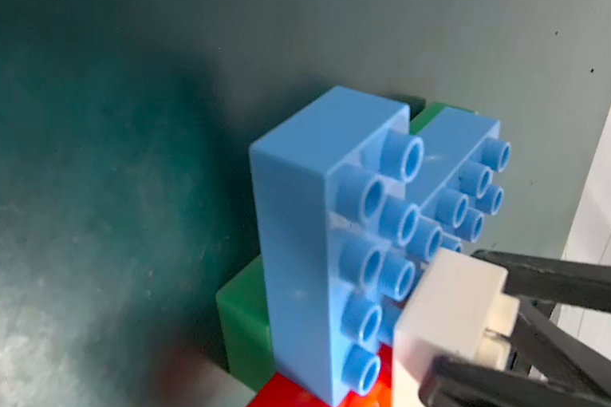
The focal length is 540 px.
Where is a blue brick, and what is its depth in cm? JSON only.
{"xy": [340, 160], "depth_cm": 10.3}
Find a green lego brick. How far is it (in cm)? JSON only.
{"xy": [244, 296], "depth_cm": 14.0}
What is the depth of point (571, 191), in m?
0.59
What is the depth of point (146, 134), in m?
0.11
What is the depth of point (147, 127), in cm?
10.7
